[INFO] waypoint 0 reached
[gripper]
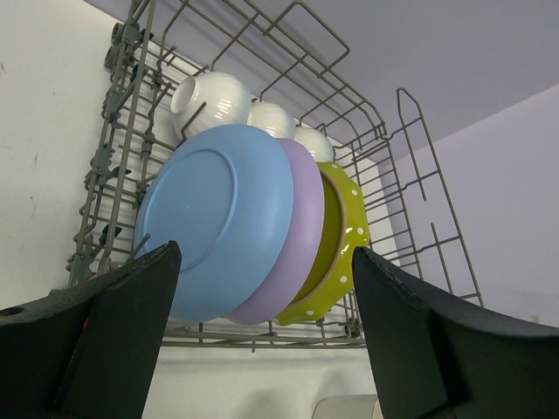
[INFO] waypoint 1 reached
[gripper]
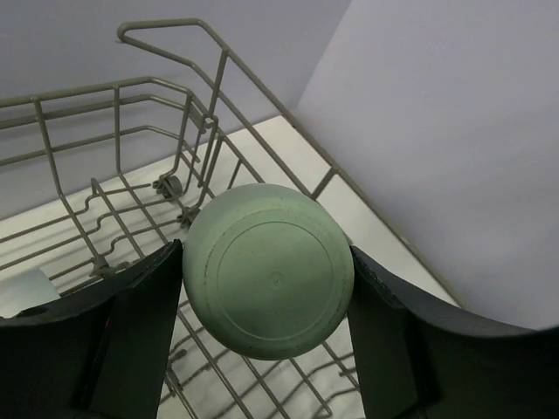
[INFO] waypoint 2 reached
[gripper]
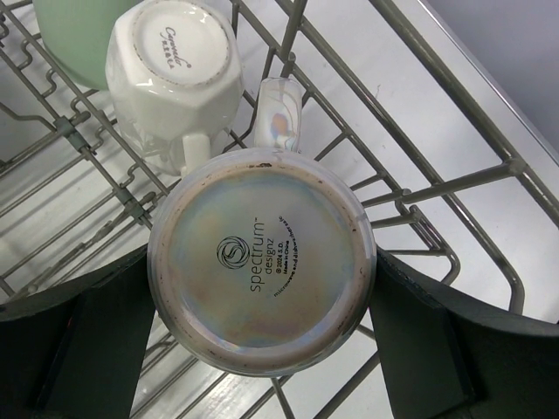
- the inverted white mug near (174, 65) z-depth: 16.9cm
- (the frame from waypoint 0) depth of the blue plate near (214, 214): 28.6cm
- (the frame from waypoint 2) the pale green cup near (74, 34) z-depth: 21.8cm
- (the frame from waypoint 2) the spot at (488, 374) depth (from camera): 6.2cm
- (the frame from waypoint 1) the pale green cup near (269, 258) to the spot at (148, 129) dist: 30.2cm
